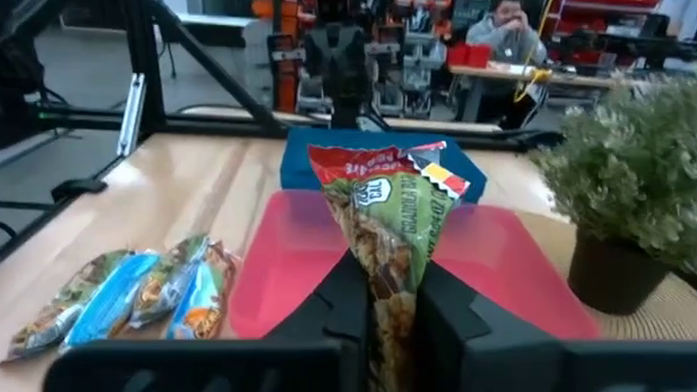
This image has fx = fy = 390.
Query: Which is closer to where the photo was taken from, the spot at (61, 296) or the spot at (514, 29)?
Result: spot at (61, 296)
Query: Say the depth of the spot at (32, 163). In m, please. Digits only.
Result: 2.108
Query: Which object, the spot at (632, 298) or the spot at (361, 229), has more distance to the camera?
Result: spot at (632, 298)
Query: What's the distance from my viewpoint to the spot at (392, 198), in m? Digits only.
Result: 0.090
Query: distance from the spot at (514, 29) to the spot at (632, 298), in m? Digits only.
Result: 2.335
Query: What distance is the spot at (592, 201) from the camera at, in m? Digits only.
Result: 0.310
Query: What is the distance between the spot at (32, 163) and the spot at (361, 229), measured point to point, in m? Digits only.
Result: 2.693
